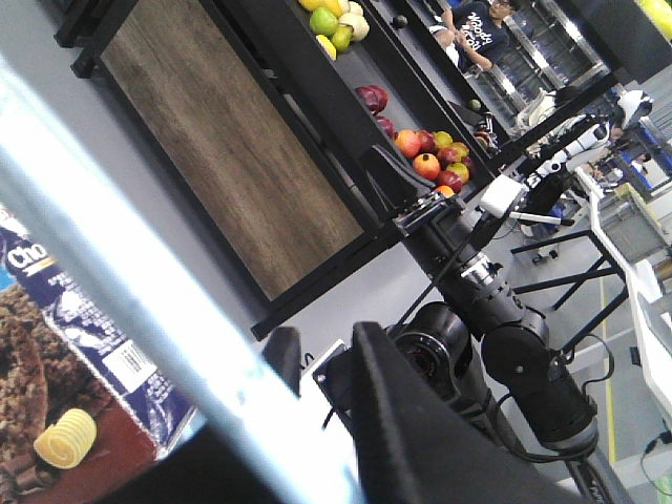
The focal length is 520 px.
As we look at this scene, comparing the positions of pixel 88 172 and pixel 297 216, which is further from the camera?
pixel 297 216

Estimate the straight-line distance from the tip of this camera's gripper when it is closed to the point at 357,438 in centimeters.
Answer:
2.0

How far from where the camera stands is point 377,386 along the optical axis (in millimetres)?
88

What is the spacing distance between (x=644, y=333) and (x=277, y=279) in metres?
1.40

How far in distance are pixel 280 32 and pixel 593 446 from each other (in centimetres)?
110.8

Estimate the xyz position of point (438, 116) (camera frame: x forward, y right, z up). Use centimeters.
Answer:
(173.6, 38.8, 37.8)

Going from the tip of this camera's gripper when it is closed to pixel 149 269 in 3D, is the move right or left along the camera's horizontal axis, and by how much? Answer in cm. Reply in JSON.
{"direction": "left", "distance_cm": 2.3}

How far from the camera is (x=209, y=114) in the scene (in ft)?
4.87

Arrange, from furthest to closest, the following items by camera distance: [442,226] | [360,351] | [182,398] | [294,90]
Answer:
[294,90] > [442,226] > [182,398] > [360,351]

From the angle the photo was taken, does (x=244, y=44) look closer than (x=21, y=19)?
Yes

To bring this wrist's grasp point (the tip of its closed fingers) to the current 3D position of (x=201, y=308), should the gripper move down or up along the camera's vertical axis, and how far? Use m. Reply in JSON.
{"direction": "up", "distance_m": 0.019}

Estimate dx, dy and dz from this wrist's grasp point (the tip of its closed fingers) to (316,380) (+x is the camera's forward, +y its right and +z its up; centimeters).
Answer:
(43.6, -0.6, -13.3)

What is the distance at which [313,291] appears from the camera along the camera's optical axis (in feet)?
4.84

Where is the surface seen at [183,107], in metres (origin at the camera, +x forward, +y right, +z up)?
(1.523, -0.407, 0.355)

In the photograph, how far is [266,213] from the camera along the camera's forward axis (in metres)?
1.48

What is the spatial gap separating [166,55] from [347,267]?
2.636 feet

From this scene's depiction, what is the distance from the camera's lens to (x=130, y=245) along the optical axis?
0.07 m

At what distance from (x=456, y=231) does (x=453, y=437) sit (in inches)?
16.23

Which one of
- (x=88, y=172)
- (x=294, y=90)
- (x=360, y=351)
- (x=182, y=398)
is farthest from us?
(x=294, y=90)

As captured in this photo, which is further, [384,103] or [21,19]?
[21,19]

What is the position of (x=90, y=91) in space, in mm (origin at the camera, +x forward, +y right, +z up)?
(1685, -747, 442)

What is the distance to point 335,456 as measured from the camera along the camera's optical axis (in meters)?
0.08

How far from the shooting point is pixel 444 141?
1610mm

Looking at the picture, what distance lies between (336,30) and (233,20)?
28.6 centimetres

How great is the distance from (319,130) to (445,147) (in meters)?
0.47

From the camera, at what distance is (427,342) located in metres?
0.48

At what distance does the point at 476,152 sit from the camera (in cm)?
173.6
